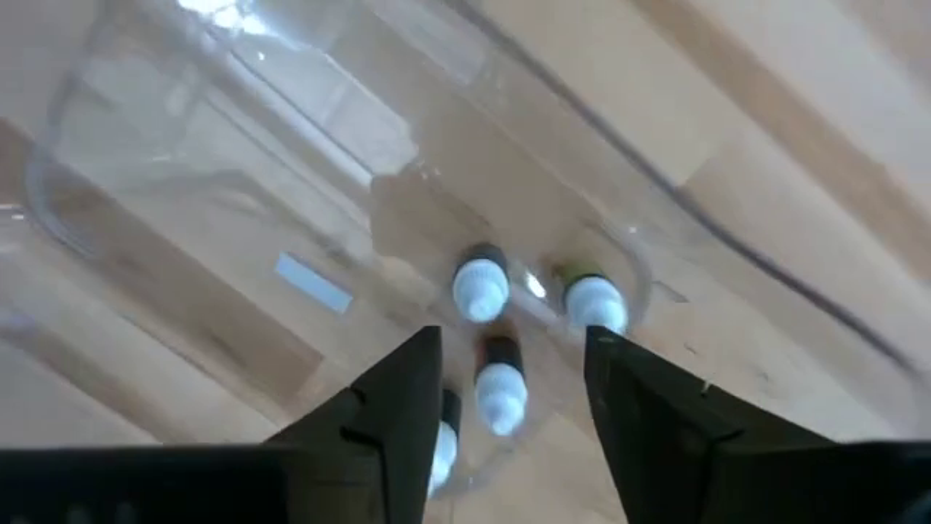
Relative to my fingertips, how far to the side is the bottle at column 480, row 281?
Left by 0.8 cm.

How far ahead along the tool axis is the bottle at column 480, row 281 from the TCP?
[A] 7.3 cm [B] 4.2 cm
[B]

